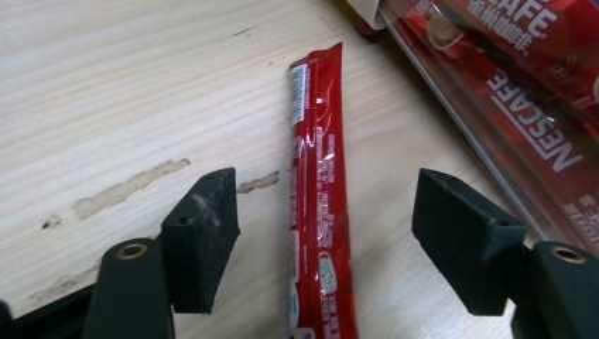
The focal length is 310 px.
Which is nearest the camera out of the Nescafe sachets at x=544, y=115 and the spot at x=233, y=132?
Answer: The Nescafe sachets at x=544, y=115.
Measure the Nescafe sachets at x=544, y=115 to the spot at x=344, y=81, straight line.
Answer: 8.1 cm.
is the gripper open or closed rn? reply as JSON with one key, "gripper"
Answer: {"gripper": "open"}
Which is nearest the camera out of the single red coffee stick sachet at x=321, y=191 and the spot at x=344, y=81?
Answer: The single red coffee stick sachet at x=321, y=191.
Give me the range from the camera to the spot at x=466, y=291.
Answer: 7.4 cm.
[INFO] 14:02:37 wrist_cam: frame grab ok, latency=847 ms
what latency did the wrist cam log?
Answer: 847 ms
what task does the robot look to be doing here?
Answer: Picking up a coffee stick packet
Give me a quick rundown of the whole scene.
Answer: A slim red stick packet lies on a pale wood-look surface that has some worn, chipped patches. Black gripper fingers sit on either side of it. At the upper right, more red packaging with NESCAFE lettering sits in what looks like a clear-sided container.
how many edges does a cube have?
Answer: 12 edges
